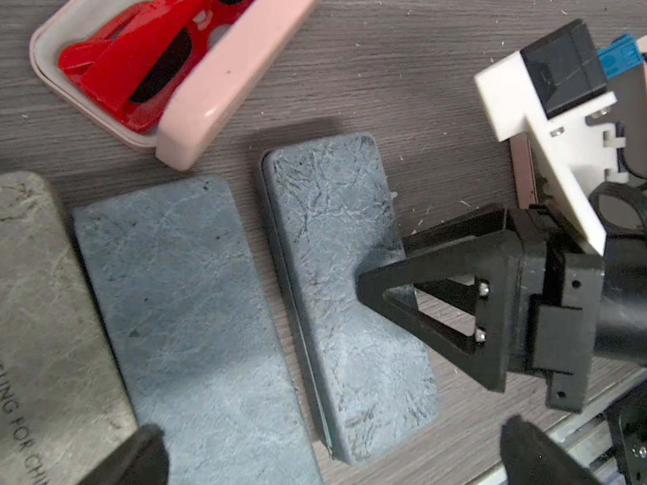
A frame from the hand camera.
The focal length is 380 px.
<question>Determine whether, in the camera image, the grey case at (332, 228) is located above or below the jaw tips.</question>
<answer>above</answer>
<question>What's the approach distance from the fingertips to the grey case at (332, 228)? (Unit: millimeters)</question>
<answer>~116 millimetres</answer>
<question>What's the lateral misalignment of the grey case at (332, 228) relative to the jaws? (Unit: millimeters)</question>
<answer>right: 3 millimetres</answer>
